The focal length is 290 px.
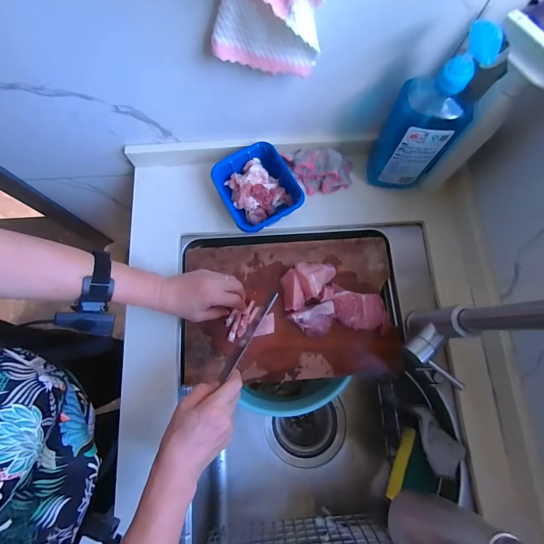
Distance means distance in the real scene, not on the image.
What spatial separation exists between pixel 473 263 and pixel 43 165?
811 mm

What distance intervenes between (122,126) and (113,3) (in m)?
0.189

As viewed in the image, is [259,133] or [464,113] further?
[259,133]

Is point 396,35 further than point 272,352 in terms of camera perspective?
No

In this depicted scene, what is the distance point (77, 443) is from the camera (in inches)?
11.38

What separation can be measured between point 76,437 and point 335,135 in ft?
1.859

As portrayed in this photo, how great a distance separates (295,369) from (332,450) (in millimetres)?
297

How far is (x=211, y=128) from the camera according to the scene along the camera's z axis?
511mm

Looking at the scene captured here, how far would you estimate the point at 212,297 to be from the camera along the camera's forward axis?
444 millimetres

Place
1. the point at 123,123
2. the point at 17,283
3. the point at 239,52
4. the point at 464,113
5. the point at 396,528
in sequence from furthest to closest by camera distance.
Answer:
1. the point at 123,123
2. the point at 464,113
3. the point at 239,52
4. the point at 17,283
5. the point at 396,528

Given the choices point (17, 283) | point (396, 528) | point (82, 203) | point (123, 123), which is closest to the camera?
point (396, 528)

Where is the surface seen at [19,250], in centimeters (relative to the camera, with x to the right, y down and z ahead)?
(-27.7, -2.3, 32.3)

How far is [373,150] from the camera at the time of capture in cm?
54.8

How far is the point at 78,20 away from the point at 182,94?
5.40 inches

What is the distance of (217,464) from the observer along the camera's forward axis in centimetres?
64.8

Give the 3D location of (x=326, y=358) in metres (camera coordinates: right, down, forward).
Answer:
(0.093, 0.147, 0.502)

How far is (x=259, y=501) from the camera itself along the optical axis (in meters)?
0.645

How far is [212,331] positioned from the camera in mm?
513

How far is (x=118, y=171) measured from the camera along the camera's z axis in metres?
0.611

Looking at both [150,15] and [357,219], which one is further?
[357,219]

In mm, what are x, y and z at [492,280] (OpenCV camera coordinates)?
(342, 13, 457)

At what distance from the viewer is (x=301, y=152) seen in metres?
0.552

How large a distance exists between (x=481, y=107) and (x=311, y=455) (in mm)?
706
